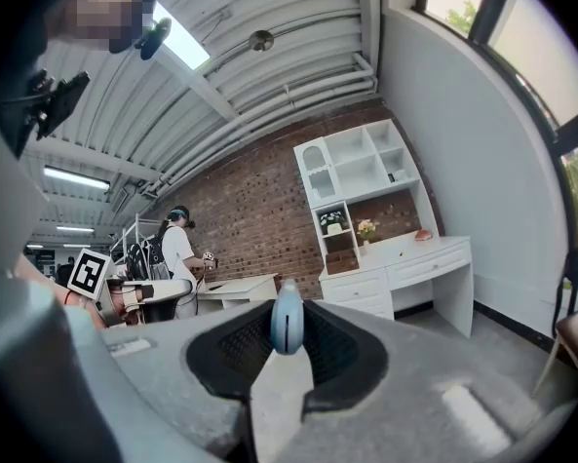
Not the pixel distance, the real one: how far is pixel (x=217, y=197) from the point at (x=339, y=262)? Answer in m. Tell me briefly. Straight line: 1.92 metres.
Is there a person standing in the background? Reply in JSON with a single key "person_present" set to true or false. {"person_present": true}
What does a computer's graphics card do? It processes and produces the images that are shown on the screen.
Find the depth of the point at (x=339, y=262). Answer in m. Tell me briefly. That's 0.85 metres.
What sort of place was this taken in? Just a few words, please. A large indoor workspace or lab
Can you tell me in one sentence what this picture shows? A wide-angle view past a dark gripper and a pale blue object shows a room with a white desk and shelves, a patterned brick wall, and someone standing off to the left.
